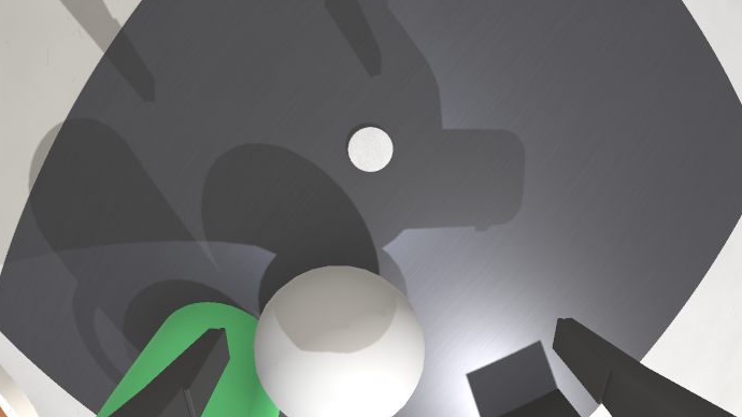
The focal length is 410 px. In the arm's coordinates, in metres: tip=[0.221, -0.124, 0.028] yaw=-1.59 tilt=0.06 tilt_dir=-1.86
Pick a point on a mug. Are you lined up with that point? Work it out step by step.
Mug: pixel (233, 403)
Spot straight below the gripper: (379, 285)
Error right in the image ≈ -0.052 m
Error up in the image ≈ -0.034 m
Image right, in the arm's axes = (cos(yaw), sin(yaw)) = (cos(-1.59), sin(-1.59)) = (-0.019, -1.000)
Image up, in the arm's axes = (-sin(yaw), cos(yaw)) = (1.000, -0.019)
Move = error right × image right + error up × image up = -0.052 × (-0.019, -1.000) + (-0.034) × (1.000, -0.019) = (-0.033, 0.053) m
Goal = tip + move = (0.221, -0.124) + (-0.033, 0.053) = (0.188, -0.071) m
Distance to move = √((-0.033)² + 0.053²) = 0.062 m
Lined up (within 0.02 m)? 0.062 ≥ 0.02, so no
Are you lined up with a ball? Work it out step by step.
Ball: pixel (339, 349)
Spot straight below the gripper: (379, 285)
Error right in the image ≈ -0.015 m
Error up in the image ≈ -0.011 m
Image right, in the arm's axes = (cos(yaw), sin(yaw)) = (cos(-1.59), sin(-1.59)) = (-0.019, -1.000)
Image up, in the arm's axes = (-sin(yaw), cos(yaw)) = (1.000, -0.019)
Move = error right × image right + error up × image up = -0.015 × (-0.019, -1.000) + (-0.011) × (1.000, -0.019) = (-0.011, 0.015) m
Goal = tip + move = (0.221, -0.124) + (-0.011, 0.015) = (0.210, -0.109) m
Distance to move = √((-0.011)² + 0.015²) = 0.019 m
Lined up (within 0.02 m)? 0.019 < 0.02, so yes
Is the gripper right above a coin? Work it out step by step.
Coin: pixel (370, 148)
Spot straight below the gripper: (379, 285)
Error right in the image ≈ 0.000 m
Error up in the image ≈ 0.046 m
Image right, in the arm's axes = (cos(yaw), sin(yaw)) = (cos(-1.59), sin(-1.59)) = (-0.019, -1.000)
Image up, in the arm's axes = (-sin(yaw), cos(yaw)) = (1.000, -0.019)
Move = error right × image right + error up × image up = 0.000 × (-0.019, -1.000) + 0.046 × (1.000, -0.019) = (0.046, -0.001) m
Goal = tip + move = (0.221, -0.124) + (0.046, -0.001) = (0.267, -0.125) m
Distance to move = √(0.046² + (-0.001)²) = 0.046 m
Lined up (within 0.02 m)? 0.046 ≥ 0.02, so no
